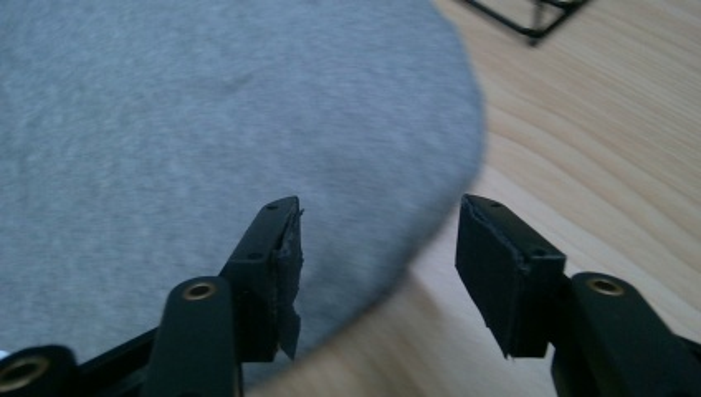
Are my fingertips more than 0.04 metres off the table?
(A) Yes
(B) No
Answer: (B) No
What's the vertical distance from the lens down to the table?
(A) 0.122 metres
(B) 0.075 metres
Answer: (A) 0.122 metres
